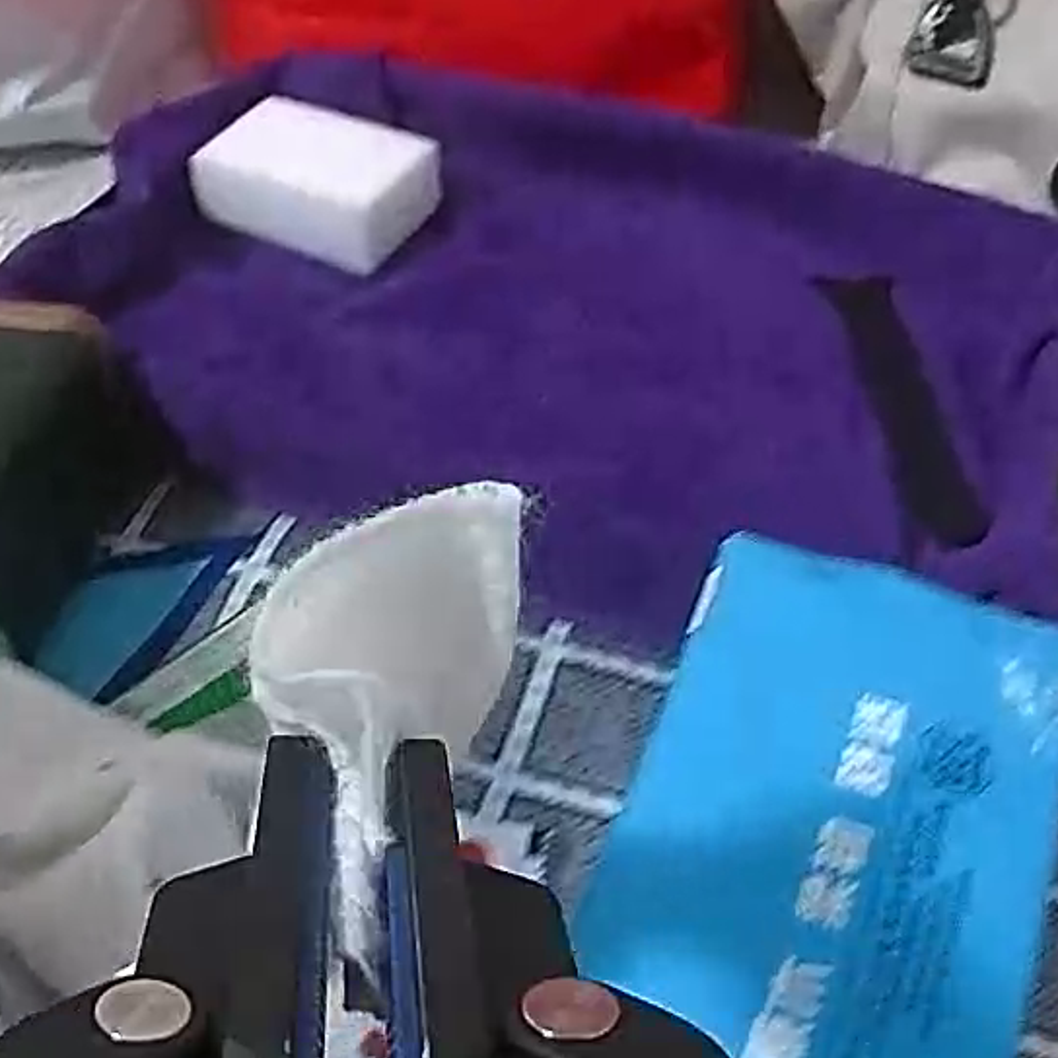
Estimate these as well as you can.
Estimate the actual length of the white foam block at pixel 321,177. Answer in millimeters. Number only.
90
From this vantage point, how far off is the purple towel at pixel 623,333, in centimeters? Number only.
39
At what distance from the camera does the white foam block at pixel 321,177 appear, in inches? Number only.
17
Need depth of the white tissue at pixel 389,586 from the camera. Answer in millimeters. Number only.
145
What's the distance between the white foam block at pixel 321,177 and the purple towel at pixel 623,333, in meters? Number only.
0.12
